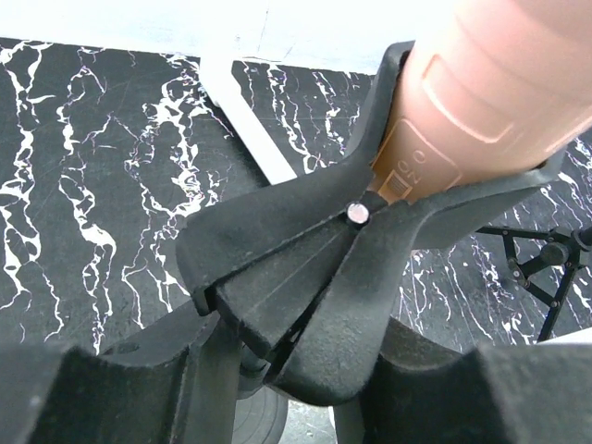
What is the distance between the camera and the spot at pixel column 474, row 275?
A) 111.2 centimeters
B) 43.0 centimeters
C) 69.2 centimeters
B

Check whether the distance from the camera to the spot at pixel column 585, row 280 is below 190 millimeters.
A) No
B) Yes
A

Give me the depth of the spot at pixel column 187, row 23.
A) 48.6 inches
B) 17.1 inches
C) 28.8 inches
B

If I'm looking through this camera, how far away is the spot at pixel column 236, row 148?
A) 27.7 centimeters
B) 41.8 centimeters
B

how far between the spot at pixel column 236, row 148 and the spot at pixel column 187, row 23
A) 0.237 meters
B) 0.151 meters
B

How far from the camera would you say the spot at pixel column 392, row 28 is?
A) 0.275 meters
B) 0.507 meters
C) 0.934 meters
B

